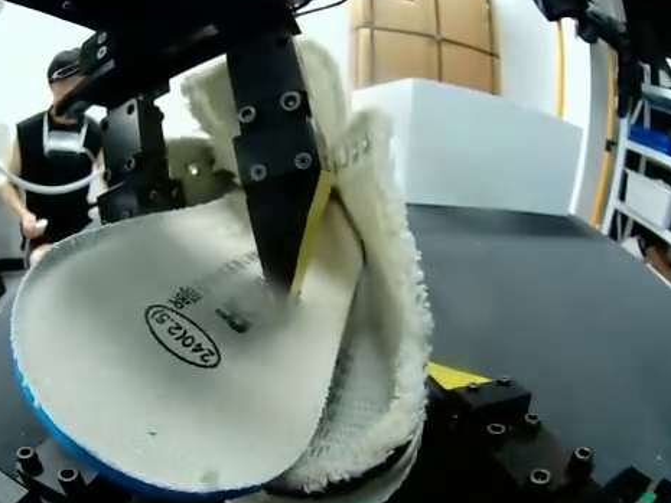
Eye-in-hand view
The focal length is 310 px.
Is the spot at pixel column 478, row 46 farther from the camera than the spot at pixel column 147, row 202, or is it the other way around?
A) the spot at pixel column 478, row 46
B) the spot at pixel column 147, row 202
A) the spot at pixel column 478, row 46
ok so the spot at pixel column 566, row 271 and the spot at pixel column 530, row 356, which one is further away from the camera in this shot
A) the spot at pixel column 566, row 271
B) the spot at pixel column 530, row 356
A) the spot at pixel column 566, row 271
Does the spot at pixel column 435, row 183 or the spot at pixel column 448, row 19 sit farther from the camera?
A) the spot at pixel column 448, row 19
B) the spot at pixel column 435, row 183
A) the spot at pixel column 448, row 19
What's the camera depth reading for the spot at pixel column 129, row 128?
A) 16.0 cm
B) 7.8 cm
B) 7.8 cm
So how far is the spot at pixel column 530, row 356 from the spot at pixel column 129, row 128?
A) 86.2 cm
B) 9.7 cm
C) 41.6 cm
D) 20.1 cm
D) 20.1 cm
